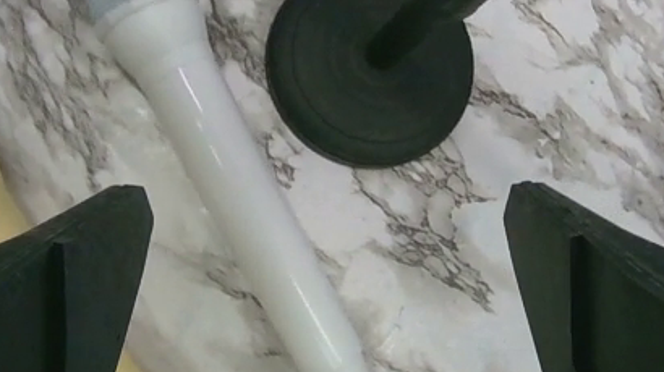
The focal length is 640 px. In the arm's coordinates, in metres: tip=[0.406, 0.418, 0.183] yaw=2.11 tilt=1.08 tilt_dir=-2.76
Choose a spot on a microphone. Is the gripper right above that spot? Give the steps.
Microphone: pixel (141, 0)
Going straight down, the gripper lands at: (250, 219)
Offset right in the picture ≈ -0.050 m
Offset up in the picture ≈ 0.090 m
Picture right, in the arm's axes = (cos(yaw), sin(yaw)) = (cos(2.11), sin(2.11)) = (-0.513, 0.858)
Picture up, in the arm's axes = (-sin(yaw), cos(yaw)) = (-0.858, -0.513)
Move = offset right × picture right + offset up × picture up = -0.050 × (-0.513, 0.858) + 0.090 × (-0.858, -0.513) = (-0.052, -0.089) m
New position = tip + move = (0.406, 0.418) + (-0.052, -0.089) = (0.354, 0.329) m
Length of the move = √((-0.052)² + (-0.089)²) = 0.103 m
Lined up (within 0.02 m)? 0.103 ≥ 0.02, so no
